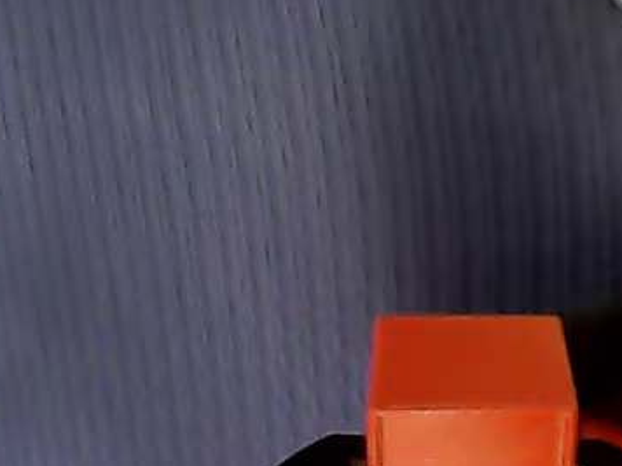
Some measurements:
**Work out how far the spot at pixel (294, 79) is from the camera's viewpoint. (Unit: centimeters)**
22.1 cm

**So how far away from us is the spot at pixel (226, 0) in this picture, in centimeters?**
22.3 cm

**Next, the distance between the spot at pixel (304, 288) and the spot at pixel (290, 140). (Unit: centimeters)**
3.6 cm

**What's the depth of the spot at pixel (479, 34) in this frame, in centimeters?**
19.9 cm

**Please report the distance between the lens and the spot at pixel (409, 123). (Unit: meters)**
0.211 m

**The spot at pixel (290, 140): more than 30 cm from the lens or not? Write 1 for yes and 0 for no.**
0

